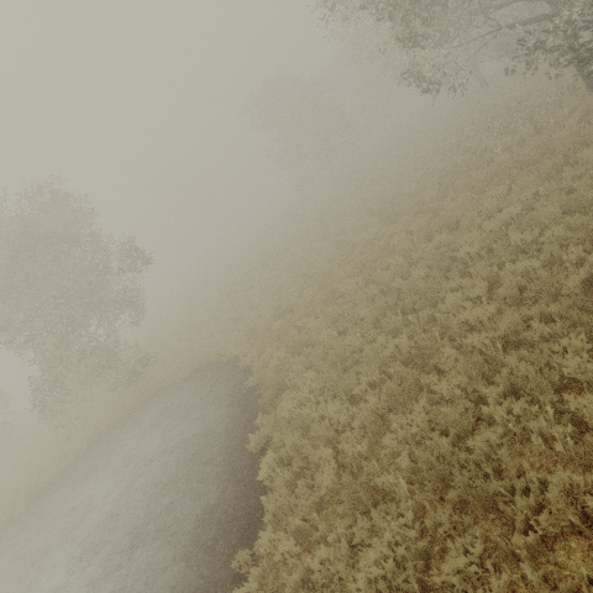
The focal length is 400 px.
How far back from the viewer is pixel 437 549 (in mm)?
5443

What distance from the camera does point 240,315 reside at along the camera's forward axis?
1961 cm

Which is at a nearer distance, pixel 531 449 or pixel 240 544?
pixel 531 449

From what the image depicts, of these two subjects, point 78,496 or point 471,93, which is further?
point 471,93

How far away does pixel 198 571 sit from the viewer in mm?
7673

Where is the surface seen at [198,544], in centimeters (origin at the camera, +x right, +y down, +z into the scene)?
(-203, 499, 829)

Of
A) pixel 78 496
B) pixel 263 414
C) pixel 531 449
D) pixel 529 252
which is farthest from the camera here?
pixel 78 496

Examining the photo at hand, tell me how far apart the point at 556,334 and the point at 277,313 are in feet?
32.9

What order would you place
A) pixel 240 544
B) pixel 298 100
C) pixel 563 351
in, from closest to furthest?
pixel 563 351
pixel 240 544
pixel 298 100

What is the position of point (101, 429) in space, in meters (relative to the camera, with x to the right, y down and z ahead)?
(-9.14, 6.15, 18.37)

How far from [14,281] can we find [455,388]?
1819 centimetres

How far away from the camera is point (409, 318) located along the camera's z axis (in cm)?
956

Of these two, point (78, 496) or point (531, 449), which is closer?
point (531, 449)

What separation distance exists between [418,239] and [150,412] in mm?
12850

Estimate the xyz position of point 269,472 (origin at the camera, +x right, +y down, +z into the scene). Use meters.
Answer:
(-0.55, 3.42, 8.02)

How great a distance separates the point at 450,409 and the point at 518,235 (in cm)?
493

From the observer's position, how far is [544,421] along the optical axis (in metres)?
5.67

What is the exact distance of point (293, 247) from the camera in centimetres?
2432

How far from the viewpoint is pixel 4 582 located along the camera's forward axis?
40.0 ft

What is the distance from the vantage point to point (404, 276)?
12168 mm

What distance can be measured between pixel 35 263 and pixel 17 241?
4.35 feet

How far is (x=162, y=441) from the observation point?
13.6m
